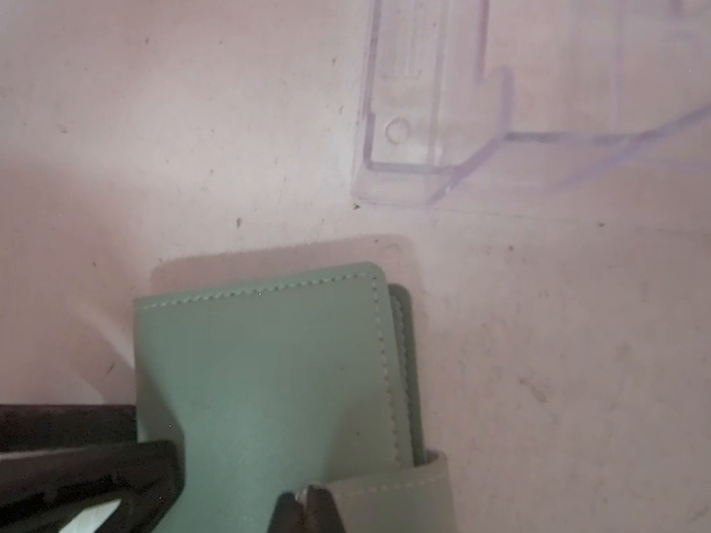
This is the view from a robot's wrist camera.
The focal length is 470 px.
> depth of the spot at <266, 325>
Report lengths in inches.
The camera is 4.7 in from the spot at <266, 325>.
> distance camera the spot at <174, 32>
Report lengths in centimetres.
Maybe 14.6 cm.
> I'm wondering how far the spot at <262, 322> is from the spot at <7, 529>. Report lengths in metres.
roughly 0.064 m
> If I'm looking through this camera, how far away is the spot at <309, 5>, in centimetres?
I'd estimate 14.3 cm.
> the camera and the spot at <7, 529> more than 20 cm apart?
no
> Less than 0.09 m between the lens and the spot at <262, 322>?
no
